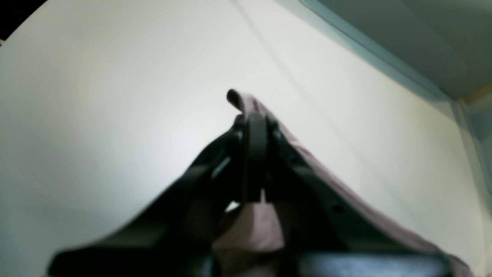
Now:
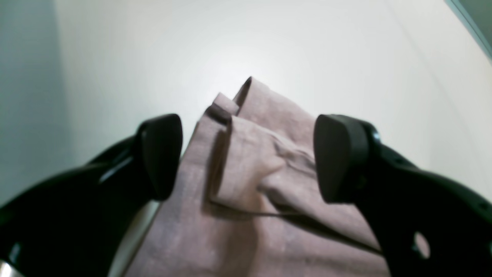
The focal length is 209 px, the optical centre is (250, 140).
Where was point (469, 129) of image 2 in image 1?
[402, 203]
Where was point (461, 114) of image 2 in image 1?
[392, 188]
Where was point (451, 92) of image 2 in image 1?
[379, 166]
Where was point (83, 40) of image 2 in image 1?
out of view
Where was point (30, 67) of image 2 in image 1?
out of view
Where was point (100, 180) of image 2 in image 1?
on the gripper
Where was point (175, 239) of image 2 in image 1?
out of view
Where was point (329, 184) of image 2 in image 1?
on the gripper
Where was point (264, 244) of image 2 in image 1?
out of view
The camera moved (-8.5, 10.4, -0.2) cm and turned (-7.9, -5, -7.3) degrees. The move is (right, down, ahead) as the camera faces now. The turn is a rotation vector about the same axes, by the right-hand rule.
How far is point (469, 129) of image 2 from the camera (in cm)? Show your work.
Match in image 1: (402, 203)
Lens distortion: too large to triangulate
Depth by eye ≈ 32.1 cm
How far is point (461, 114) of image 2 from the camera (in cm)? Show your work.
Match in image 1: (392, 188)
Lens distortion: small
Corrected for the turn = (392, 188) rotated by (7.9, 5, 7.3) degrees = (410, 180)
Parallax in y = 180 - 114 = 66 px
Pixels from centre = 180 - 140 = 40 px
Depth = (focal length · move down - pixels from centre · move ahead) / parallax = (209 · 10.4 - 40 · (-0.2)) / 66 = (2173.6 - (-8)) / 66 = 2181.6 / 66 = 33.1 cm
